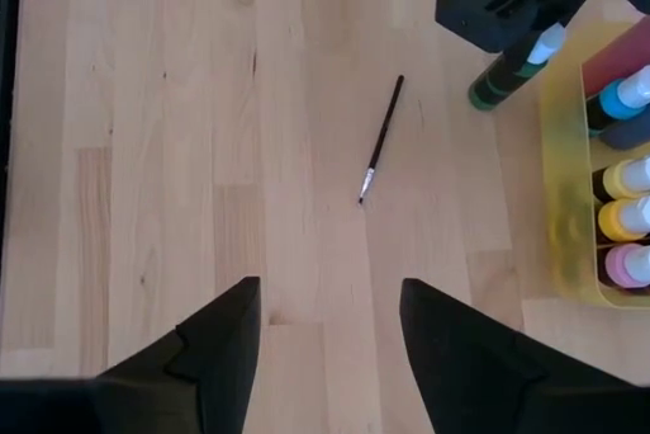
Suppose the left side of the image were blacked out. Would the part of the translucent yellow tray at pixel (575, 156) be hidden?
a. yes
b. no
=> b
Suppose the planner mirrors the frame horizontally. Which side, right or left, holds the blue bottle at pixel (626, 95)?
a. right
b. left
=> b
